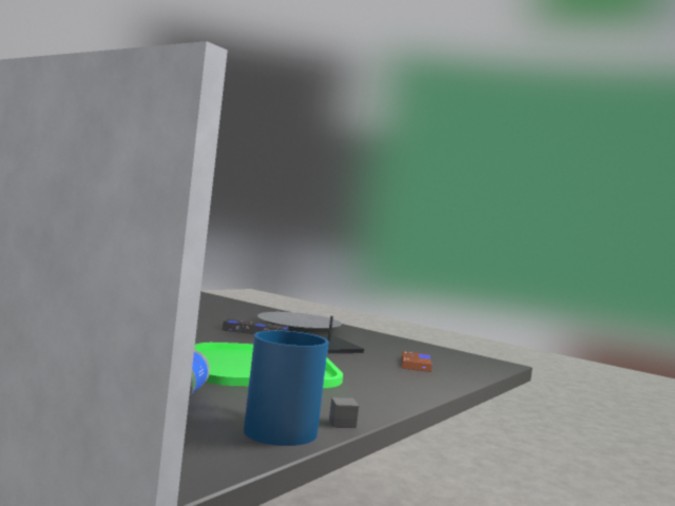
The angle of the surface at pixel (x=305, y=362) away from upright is 0°.
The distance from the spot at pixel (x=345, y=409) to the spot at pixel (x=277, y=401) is 109 millimetres.
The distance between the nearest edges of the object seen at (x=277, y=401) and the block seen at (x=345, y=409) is 26 millimetres.
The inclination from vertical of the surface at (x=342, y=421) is 0°.
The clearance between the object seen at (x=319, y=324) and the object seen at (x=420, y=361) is 213 millimetres.
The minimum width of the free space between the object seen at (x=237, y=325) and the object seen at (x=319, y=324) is 22 millimetres.
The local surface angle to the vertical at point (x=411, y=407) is 90°.
